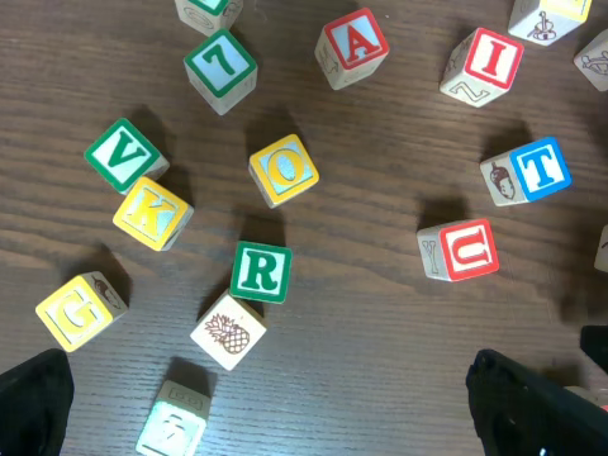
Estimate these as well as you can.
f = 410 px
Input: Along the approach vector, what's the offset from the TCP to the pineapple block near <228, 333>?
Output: 10.1 centimetres more.
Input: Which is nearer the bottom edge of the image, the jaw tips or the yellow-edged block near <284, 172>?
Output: The jaw tips are closer to the bottom edge than the yellow-edged block near <284, 172>.
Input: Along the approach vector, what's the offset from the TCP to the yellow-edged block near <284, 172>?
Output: 14.4 centimetres more.
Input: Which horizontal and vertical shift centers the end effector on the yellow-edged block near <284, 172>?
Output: 1.0 centimetres to the right and 0.1 centimetres up in the tool frame.
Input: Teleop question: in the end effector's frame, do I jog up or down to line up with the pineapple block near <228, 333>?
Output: In gripper coordinates, the vertical direction toward the pineapple block near <228, 333> is down.
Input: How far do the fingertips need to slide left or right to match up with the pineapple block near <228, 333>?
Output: Best guess: 1.9 centimetres to the left.
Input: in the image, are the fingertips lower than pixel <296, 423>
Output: No.
